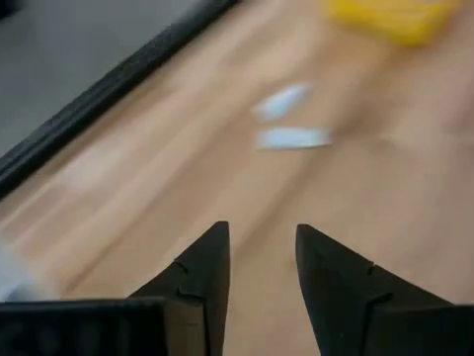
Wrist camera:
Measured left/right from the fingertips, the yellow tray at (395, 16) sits 166 mm right.
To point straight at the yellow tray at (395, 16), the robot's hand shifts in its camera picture up.
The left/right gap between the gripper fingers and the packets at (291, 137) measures 45 mm right.
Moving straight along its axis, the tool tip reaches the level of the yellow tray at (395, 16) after 299 mm.
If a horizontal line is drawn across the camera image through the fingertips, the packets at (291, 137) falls above it.
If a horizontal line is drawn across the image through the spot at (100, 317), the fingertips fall above it.
